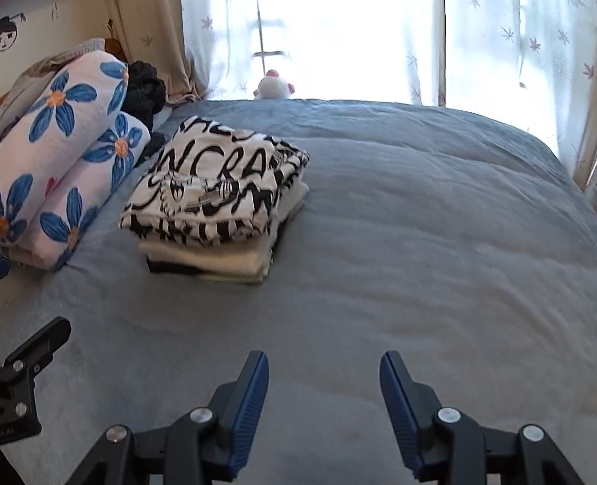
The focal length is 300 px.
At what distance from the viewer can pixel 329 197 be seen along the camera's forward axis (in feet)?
2.097

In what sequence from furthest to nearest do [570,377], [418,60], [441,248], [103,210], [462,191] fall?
[418,60]
[103,210]
[462,191]
[441,248]
[570,377]

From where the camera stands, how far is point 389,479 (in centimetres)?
25.9

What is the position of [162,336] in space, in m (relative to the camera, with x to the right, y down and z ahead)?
(-0.231, 0.148, 0.444)

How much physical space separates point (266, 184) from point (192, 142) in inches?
7.87

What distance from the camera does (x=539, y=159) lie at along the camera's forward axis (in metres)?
0.726

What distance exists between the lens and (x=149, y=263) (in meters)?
0.546

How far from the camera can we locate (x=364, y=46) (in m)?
0.966

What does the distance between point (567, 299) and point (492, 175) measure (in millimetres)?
393

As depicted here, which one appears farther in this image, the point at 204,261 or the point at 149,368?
the point at 204,261

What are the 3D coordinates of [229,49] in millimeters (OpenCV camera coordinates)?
(-320, -868, 1102)

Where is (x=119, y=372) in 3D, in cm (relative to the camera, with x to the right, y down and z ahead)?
(-30.3, 20.1, 39.6)

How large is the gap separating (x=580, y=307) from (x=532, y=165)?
51.4 cm

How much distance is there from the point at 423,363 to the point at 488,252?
0.277 meters

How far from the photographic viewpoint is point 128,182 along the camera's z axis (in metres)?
0.826

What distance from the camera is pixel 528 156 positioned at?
73.0cm

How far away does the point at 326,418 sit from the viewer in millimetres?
331

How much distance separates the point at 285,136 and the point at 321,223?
413mm

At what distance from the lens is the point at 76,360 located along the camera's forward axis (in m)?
0.409

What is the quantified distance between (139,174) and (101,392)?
2.262 feet

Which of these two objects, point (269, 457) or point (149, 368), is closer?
point (269, 457)

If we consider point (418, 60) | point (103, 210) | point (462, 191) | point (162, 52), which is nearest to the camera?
point (462, 191)
